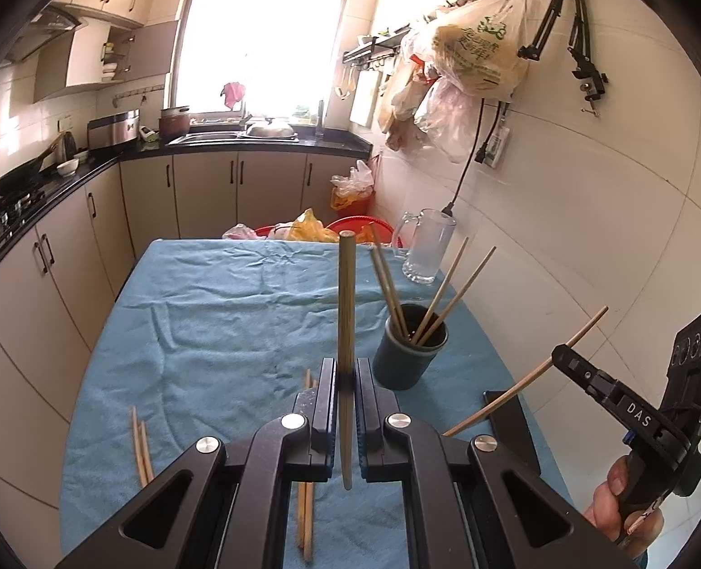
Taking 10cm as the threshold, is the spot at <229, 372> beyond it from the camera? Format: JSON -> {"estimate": true}
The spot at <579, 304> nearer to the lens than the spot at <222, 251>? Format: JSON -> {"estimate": true}
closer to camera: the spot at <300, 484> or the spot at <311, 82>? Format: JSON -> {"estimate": "spot at <300, 484>"}
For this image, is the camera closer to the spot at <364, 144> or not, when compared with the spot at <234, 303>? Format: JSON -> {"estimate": false}
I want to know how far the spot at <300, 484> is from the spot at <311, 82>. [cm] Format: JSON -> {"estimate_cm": 211.3}
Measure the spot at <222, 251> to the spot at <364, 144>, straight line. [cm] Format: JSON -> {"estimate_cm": 123.4}
